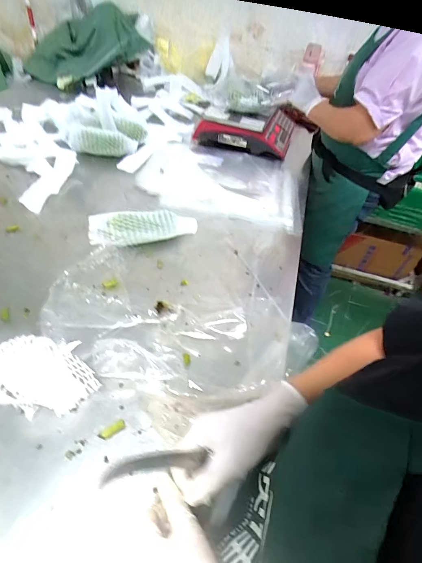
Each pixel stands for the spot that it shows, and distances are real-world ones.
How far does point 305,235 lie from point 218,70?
78.2 centimetres

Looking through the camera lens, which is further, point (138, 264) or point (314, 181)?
point (314, 181)

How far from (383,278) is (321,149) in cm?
125.8

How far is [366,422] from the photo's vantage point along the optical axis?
219 mm

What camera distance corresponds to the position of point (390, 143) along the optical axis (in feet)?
2.993

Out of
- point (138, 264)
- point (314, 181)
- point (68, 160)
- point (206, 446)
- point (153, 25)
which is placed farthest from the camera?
point (153, 25)

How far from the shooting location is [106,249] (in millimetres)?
680

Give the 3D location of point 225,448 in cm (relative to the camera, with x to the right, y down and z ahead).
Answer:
(1.4, 16.2, 30.4)

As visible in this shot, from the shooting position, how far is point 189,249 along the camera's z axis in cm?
77.3

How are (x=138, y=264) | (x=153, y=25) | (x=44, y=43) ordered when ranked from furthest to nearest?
(x=44, y=43), (x=153, y=25), (x=138, y=264)

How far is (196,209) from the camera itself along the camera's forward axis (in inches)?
36.46

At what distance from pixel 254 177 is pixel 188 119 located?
0.528 metres

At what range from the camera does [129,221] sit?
728 millimetres

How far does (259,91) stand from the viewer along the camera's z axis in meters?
1.013

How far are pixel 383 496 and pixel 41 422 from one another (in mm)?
481

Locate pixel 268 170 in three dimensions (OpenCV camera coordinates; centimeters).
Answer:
(19.7, -38.3, 107.8)

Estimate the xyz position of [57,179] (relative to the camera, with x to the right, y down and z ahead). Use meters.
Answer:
(-0.446, -0.297, 0.910)

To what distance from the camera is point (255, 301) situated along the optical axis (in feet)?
2.225

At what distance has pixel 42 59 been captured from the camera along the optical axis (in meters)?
1.479

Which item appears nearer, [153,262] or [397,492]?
[397,492]

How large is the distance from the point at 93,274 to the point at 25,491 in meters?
0.382

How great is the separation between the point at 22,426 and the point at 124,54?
1.729 meters

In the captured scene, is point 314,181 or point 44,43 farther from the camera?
point 44,43
